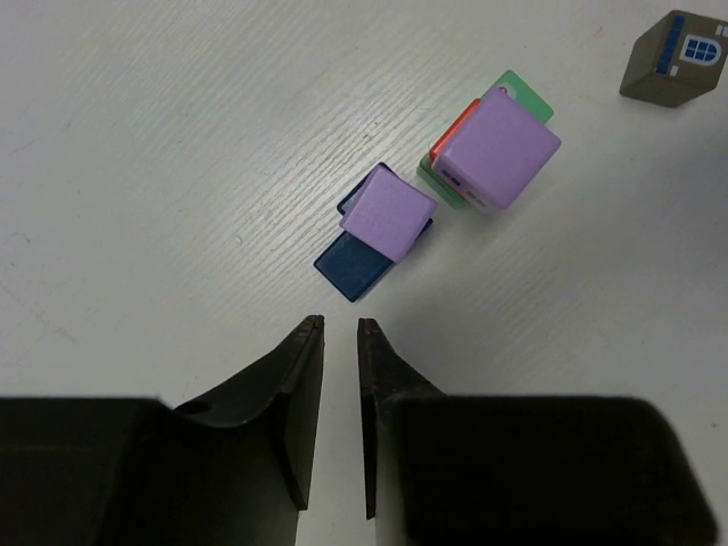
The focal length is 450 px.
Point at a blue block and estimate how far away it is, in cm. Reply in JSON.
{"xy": [350, 269], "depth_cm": 23.1}
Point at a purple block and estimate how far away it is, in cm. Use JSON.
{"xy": [495, 149], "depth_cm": 14.8}
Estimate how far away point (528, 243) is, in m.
0.237
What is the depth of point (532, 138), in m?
0.147
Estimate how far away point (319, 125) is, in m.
0.240
